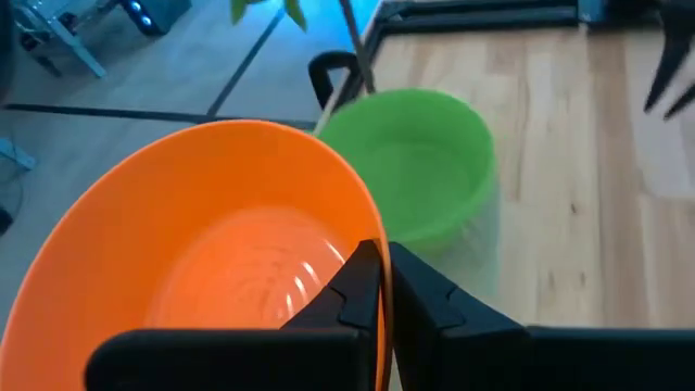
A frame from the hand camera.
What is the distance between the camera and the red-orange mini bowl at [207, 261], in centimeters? 15.3 centimeters.
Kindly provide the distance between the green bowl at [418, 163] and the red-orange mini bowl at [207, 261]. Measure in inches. 6.4 inches.
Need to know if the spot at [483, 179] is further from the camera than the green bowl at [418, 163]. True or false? False.
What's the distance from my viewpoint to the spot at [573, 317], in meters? 0.314 meters.
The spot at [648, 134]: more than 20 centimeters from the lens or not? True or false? True.
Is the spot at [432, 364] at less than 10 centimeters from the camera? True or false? True.
